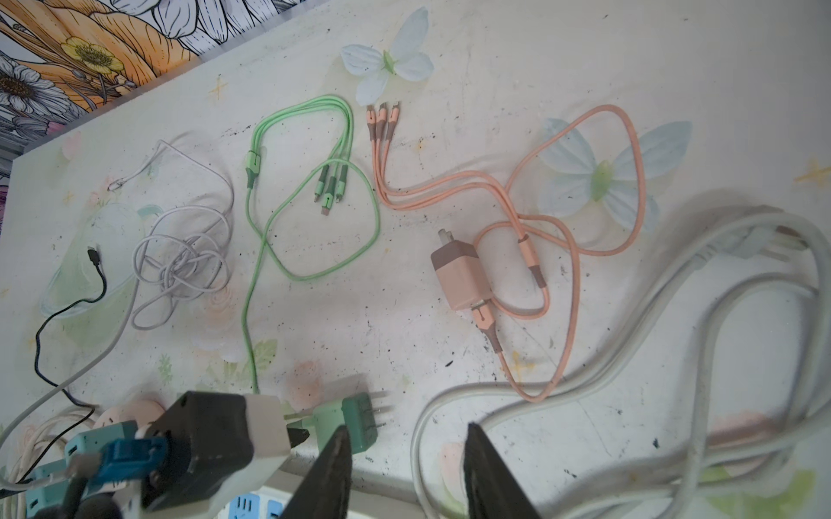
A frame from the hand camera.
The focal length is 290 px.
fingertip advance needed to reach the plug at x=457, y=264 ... 0.13 metres
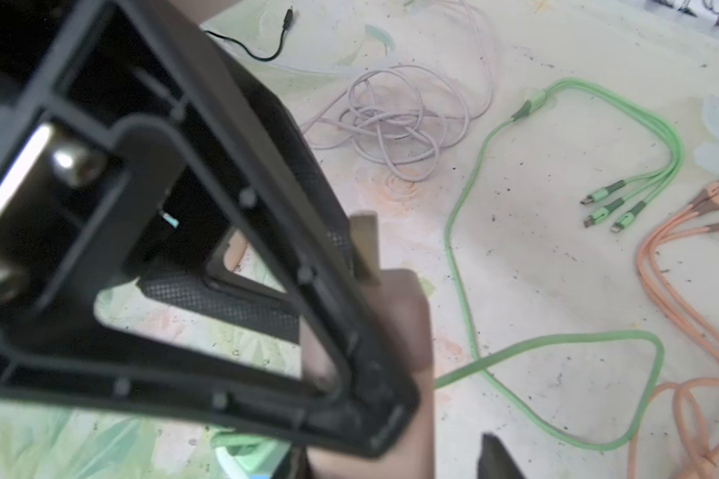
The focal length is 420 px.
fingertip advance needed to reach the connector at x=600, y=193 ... 0.26 metres
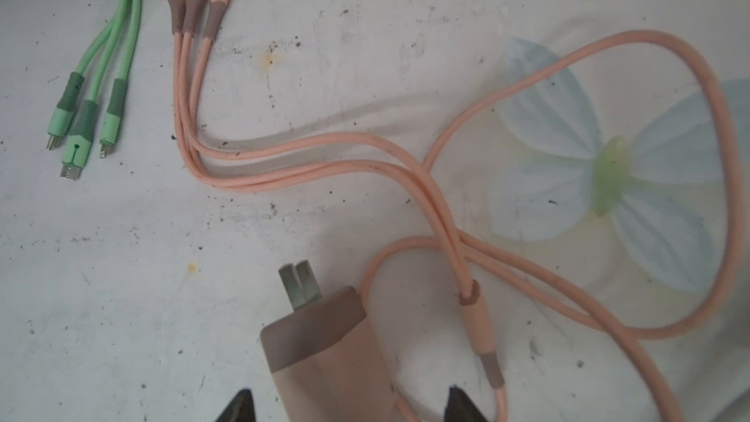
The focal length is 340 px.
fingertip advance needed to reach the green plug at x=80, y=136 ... 0.11 metres
